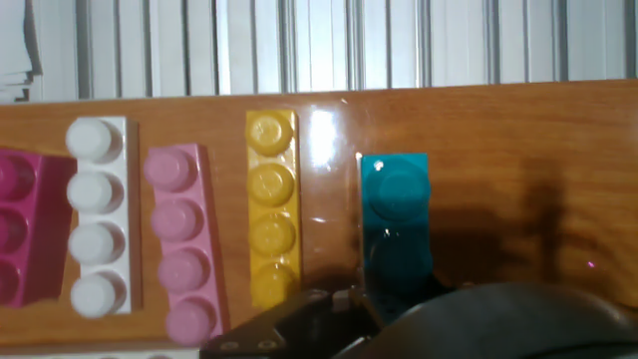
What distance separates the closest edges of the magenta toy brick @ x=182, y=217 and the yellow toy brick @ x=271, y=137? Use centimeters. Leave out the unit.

2.1

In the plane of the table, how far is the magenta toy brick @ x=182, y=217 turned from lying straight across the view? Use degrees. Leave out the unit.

83

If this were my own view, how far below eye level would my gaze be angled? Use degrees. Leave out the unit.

88

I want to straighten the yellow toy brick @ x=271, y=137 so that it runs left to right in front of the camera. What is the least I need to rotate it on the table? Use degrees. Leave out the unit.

89

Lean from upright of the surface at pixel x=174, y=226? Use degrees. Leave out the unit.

88

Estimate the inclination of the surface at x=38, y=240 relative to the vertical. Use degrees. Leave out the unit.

4

